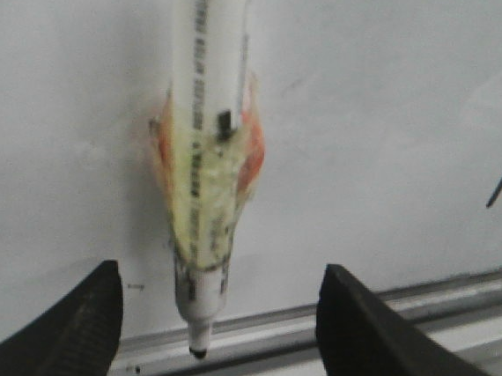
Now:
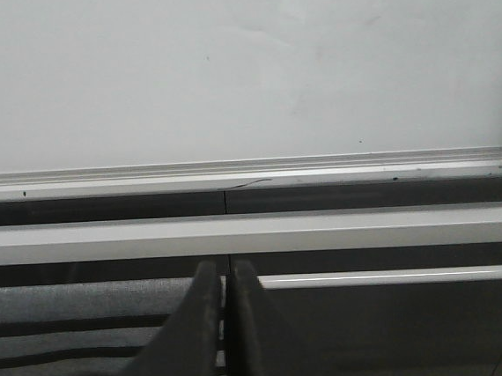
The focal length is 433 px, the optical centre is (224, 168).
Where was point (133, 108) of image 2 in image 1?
out of view
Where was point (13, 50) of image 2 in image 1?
out of view
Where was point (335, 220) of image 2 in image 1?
out of view
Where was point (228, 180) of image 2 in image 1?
out of view
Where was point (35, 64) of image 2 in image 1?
out of view
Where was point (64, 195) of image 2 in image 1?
out of view
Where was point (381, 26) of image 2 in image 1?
out of view
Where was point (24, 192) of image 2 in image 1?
out of view
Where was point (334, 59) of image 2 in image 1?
out of view
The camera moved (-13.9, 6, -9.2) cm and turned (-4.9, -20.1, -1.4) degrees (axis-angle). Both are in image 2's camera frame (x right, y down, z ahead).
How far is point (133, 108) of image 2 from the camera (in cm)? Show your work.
In image 1: out of view, so can't triangulate
Depth by eye ≈ 23.5 cm
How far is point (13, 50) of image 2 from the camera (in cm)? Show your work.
In image 1: out of view, so can't triangulate
Depth by eye ≈ 21.6 cm
